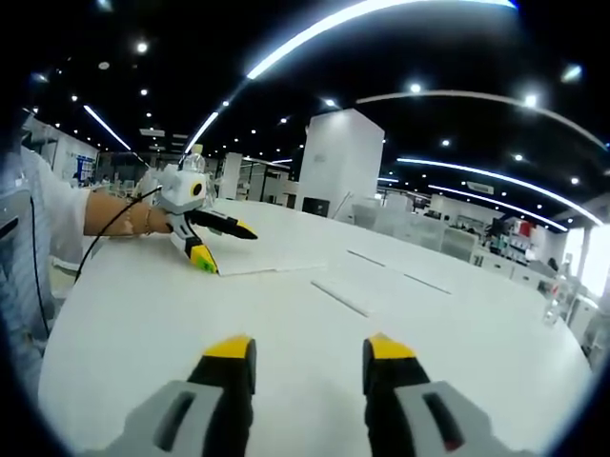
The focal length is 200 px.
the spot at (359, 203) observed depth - 280.3 cm
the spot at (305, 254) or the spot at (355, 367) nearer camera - The spot at (355, 367)
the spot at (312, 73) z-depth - 209.5 cm
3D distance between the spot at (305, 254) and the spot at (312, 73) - 296.7 cm
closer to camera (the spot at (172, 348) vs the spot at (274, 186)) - The spot at (172, 348)
